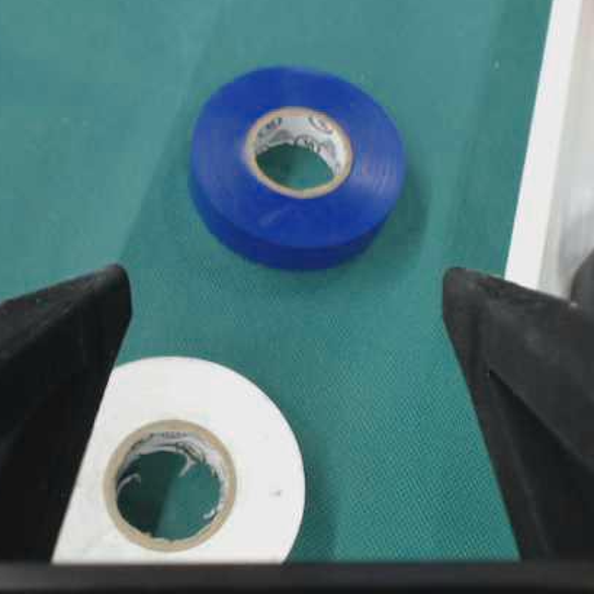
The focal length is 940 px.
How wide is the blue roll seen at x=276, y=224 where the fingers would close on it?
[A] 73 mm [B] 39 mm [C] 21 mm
[A] 73 mm
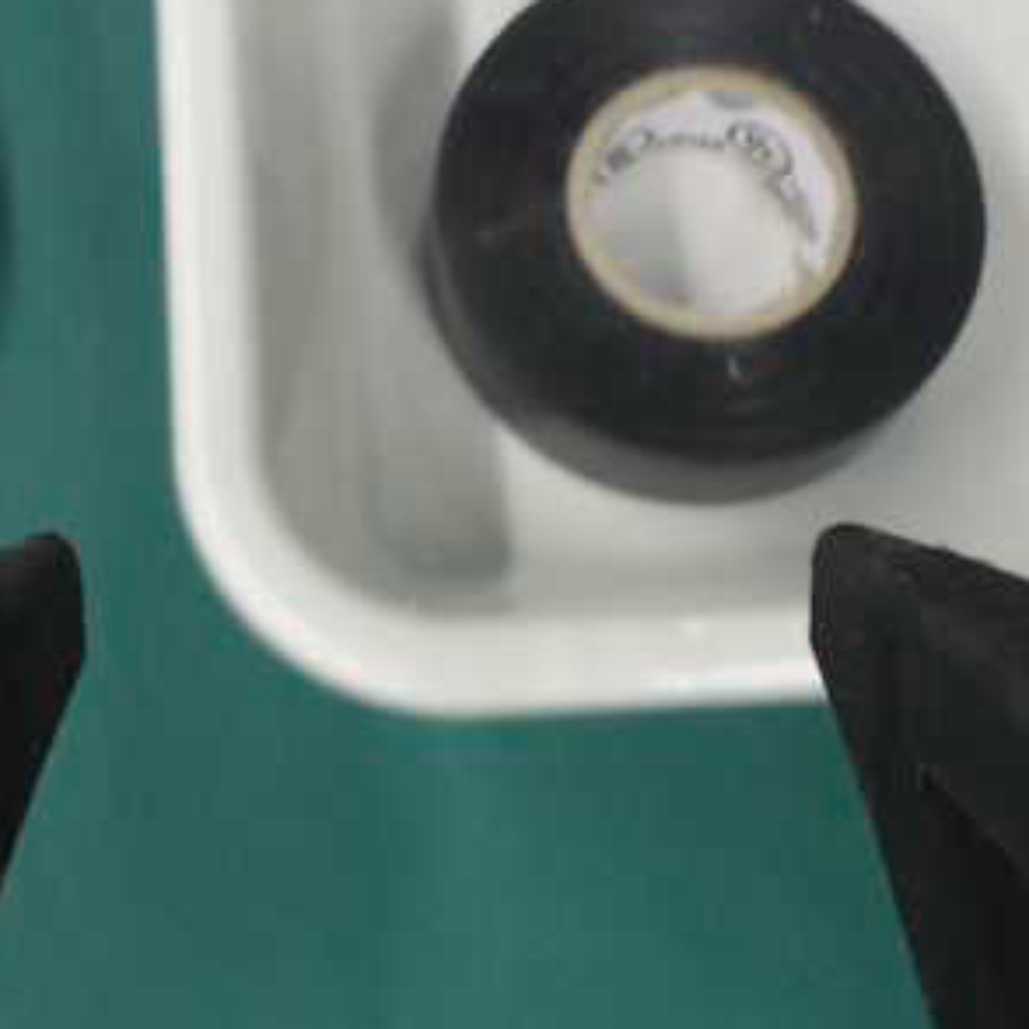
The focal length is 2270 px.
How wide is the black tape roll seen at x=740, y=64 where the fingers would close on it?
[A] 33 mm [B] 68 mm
[B] 68 mm
